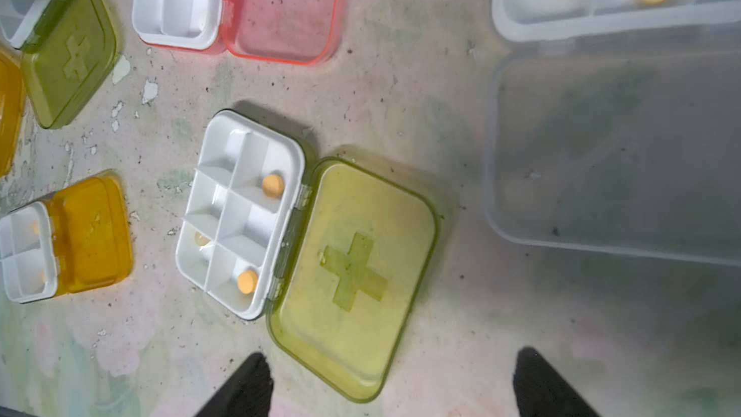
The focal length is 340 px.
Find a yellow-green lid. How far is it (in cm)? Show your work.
Location: (367, 231)
Endpoints: (313, 371), (383, 180)
Apparent size = sqrt((383 - 313)^2 + (371 - 180)^2) = 203 px
Real size ≈ 10.4 cm
Depth = focal length * real size / apparent size = 340 * 10.4 / 203 = 17.4 cm
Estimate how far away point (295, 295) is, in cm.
18.6
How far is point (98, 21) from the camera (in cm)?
24.5
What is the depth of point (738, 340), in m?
0.118
